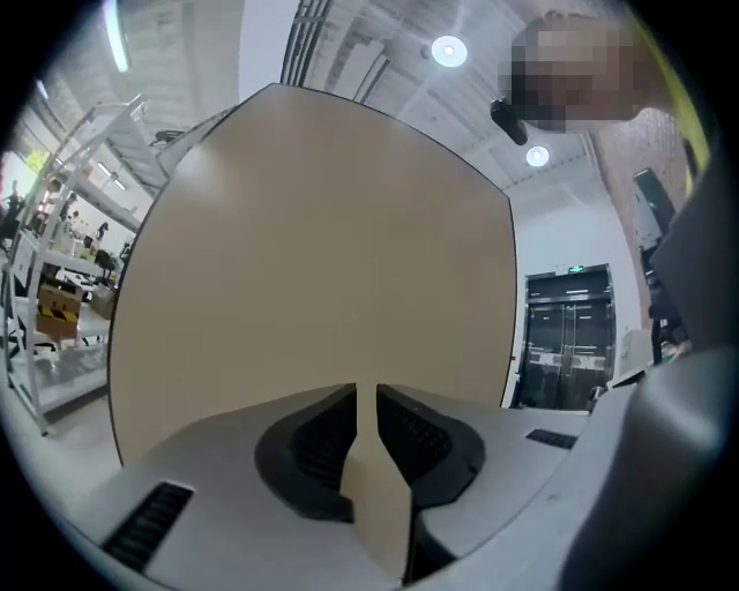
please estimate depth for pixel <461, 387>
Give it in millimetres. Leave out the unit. 328
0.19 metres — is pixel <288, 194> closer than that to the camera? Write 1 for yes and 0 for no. 0
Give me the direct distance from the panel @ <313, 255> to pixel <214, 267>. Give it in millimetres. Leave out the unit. 159
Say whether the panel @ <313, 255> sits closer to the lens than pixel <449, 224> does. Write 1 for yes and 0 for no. 1
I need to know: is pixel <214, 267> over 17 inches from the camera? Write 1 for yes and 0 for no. 0
